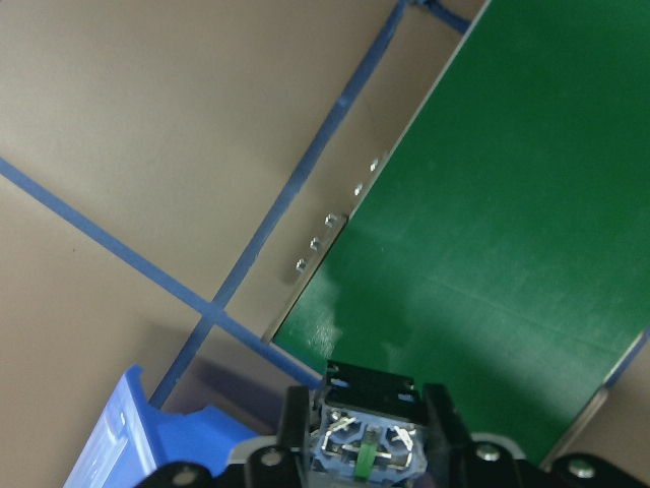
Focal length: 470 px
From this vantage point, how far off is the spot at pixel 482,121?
0.222 m.
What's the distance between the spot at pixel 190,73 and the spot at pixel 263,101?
0.050 m.
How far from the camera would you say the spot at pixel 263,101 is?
0.295 m.
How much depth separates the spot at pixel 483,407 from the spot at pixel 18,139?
0.079 m.
